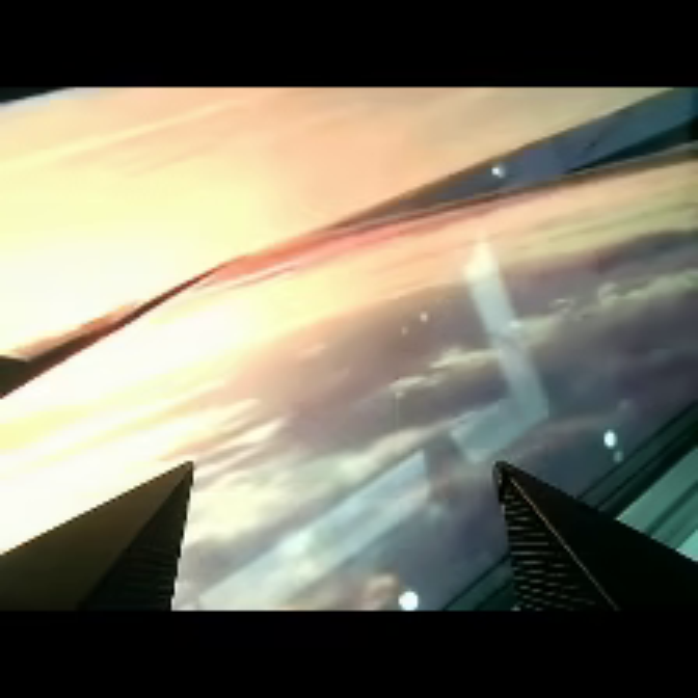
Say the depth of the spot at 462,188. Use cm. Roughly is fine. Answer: 48cm
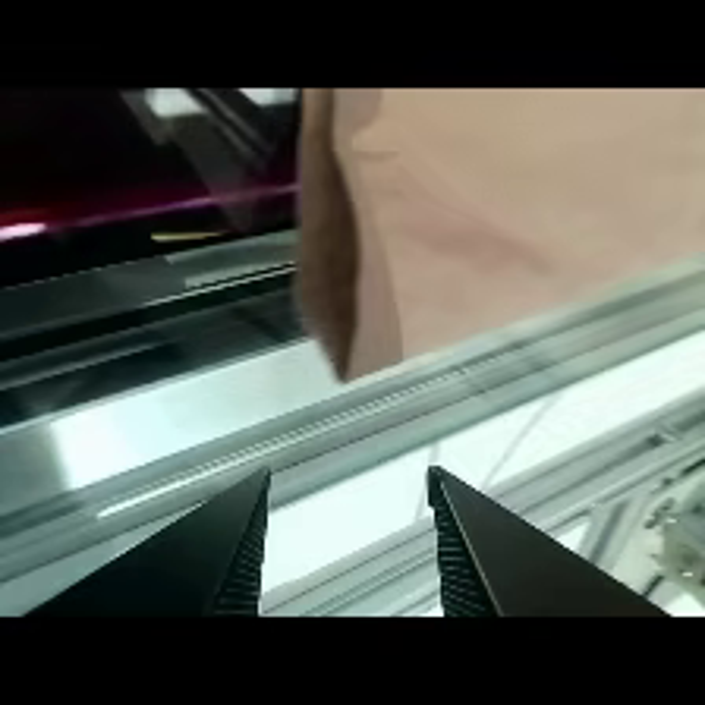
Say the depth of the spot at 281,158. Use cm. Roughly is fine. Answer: 16cm
